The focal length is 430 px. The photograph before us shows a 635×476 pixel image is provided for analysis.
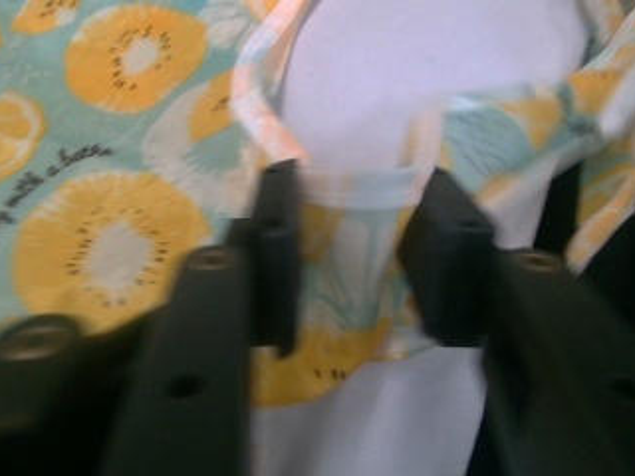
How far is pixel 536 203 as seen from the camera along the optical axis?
12.1 centimetres

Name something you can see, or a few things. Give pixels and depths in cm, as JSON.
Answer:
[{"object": "bag", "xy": [352, 199], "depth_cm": 10.2}]

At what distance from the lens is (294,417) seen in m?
0.103

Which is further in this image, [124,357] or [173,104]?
[173,104]

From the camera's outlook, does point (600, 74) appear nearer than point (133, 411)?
No

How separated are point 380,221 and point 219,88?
0.065 meters

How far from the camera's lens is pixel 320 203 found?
10.4 cm

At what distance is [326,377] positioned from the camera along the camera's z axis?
98 millimetres

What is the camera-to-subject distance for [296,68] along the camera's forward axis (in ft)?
0.478

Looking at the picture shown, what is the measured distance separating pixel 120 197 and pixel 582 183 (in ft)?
0.417

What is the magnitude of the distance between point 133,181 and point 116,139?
0.015m

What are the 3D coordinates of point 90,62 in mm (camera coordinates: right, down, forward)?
(-68, -53, 129)

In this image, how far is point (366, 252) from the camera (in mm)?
101

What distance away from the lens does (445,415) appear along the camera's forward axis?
0.103m

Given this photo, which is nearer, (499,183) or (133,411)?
(133,411)

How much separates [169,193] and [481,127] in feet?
0.283

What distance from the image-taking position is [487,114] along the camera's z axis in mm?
122

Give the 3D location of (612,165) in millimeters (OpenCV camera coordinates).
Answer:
(85, -21, 123)
